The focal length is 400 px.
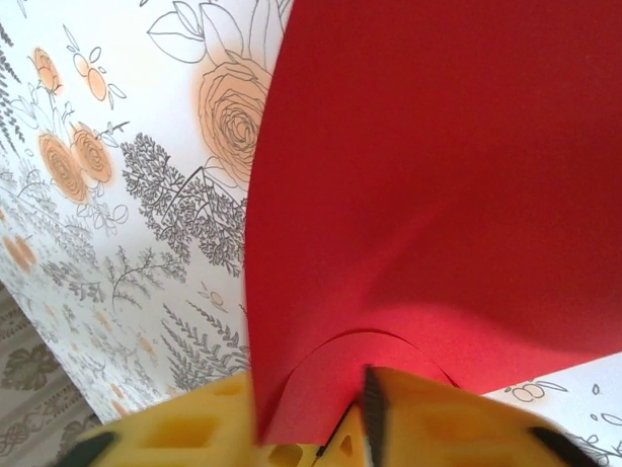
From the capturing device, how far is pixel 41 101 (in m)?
0.193

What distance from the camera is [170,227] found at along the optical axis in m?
0.178

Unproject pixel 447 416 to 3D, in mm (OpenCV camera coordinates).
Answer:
(24, 33, 70)

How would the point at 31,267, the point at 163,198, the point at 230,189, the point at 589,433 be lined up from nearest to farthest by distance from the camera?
the point at 589,433, the point at 230,189, the point at 163,198, the point at 31,267

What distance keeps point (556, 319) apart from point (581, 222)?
0.025m

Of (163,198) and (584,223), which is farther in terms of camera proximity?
(163,198)

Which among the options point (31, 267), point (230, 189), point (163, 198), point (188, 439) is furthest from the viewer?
point (31, 267)

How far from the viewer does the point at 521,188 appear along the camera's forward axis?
0.268 ft

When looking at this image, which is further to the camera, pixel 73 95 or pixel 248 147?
pixel 73 95

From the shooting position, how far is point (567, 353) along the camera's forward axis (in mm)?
94

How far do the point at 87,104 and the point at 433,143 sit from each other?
0.500ft

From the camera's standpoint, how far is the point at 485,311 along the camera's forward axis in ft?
0.323

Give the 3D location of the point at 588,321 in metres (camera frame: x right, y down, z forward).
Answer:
(0.062, 0.020, 0.087)

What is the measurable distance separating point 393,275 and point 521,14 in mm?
63

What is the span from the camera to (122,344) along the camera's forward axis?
31.1 centimetres

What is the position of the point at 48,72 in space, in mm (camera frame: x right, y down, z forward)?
(-117, -72, 175)

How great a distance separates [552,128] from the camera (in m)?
0.074

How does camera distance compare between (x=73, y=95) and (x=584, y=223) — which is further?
(x=73, y=95)

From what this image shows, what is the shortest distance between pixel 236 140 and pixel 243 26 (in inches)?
1.34

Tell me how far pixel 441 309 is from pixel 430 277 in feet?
0.034

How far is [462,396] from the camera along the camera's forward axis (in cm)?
7.3

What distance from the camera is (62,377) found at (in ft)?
1.980

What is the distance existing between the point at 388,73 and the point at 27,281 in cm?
44.3
